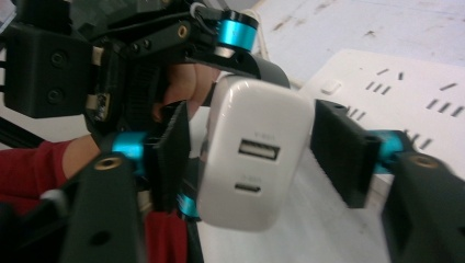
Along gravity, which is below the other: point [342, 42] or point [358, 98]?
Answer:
point [342, 42]
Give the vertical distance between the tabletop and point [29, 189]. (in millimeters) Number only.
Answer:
95
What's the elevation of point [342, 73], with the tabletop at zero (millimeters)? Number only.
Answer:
30
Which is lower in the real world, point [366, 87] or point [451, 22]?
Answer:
point [451, 22]
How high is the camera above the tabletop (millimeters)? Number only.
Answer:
170
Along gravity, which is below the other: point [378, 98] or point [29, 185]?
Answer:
point [378, 98]
